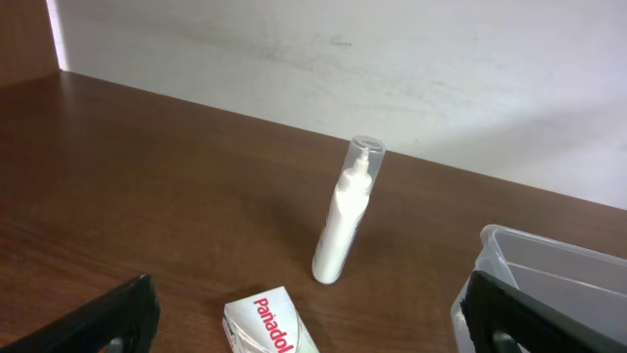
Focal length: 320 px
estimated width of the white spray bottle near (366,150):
2.8 cm.
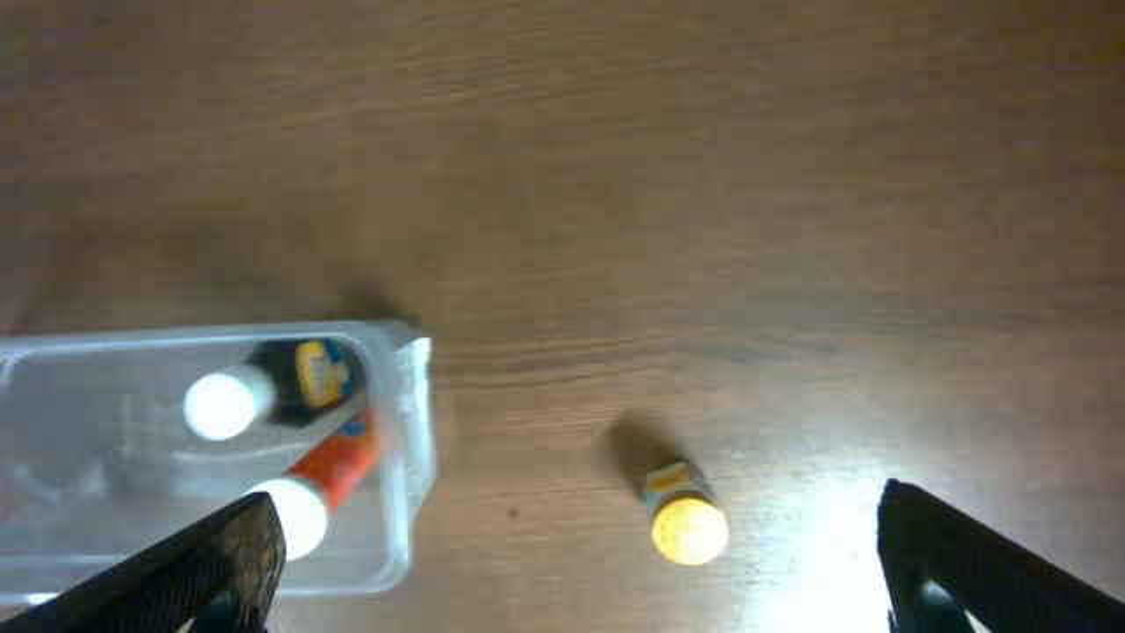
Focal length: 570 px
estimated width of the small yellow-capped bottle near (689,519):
3.9 cm.
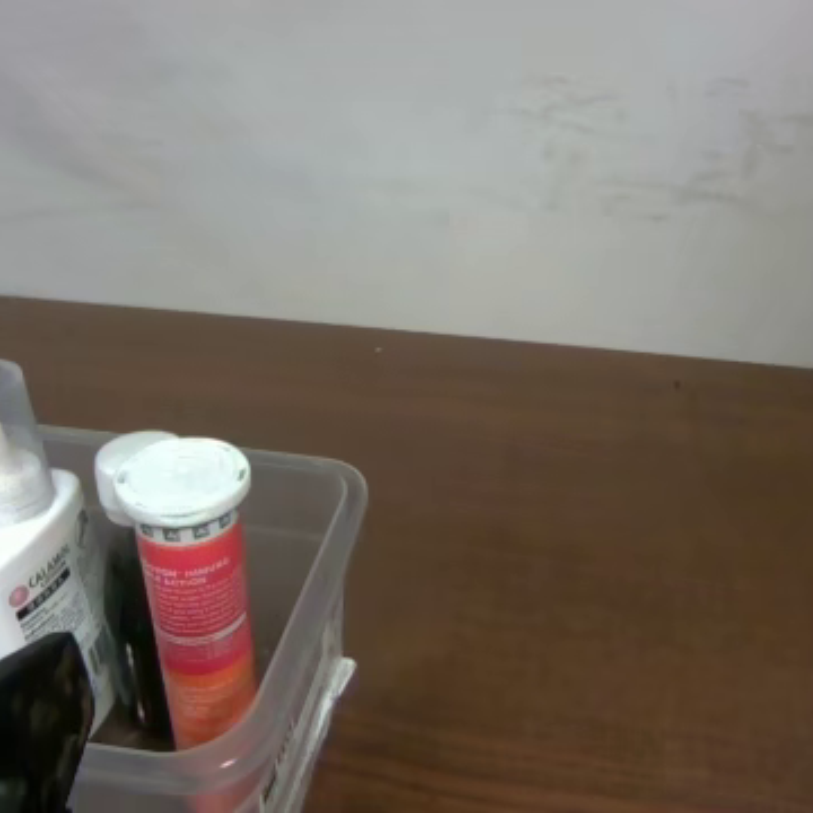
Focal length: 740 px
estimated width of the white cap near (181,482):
3.4 cm.
